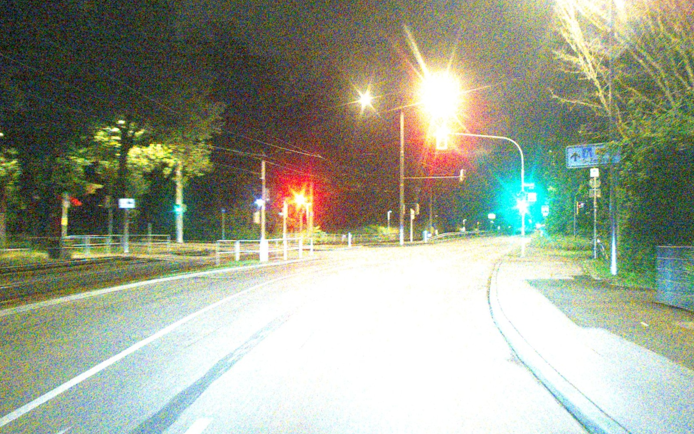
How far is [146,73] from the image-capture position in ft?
151

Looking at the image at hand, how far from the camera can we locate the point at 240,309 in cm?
1298

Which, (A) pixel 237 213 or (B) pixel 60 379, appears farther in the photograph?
(A) pixel 237 213

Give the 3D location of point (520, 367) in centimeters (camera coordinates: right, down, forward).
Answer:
(197, 163, 792)

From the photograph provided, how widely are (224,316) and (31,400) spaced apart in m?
5.82

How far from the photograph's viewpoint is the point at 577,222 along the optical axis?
55.4m

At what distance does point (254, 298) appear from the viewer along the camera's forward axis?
14.9 m

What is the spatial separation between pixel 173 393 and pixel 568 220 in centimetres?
5358

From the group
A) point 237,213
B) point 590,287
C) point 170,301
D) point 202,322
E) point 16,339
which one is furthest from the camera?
point 237,213

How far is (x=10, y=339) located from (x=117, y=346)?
1851 mm

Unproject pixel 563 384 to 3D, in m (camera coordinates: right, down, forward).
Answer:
(2.06, 1.52, 6.61)

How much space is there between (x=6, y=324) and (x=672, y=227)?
51.4 feet

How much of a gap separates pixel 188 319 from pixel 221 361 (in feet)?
12.5

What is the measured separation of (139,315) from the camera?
39.9 feet

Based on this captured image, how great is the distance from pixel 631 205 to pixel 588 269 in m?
2.81

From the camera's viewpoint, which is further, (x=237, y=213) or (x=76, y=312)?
(x=237, y=213)

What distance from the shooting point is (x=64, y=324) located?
11036mm

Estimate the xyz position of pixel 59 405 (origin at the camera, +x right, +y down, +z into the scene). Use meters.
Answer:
(-2.46, 1.54, 6.08)

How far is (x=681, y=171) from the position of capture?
56.3 feet

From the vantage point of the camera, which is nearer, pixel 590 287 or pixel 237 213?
pixel 590 287

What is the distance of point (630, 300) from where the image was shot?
13735 mm

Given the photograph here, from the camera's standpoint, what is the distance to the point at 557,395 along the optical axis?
6.53m

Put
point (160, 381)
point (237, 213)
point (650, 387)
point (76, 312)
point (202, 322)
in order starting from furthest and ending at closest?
point (237, 213), point (76, 312), point (202, 322), point (160, 381), point (650, 387)
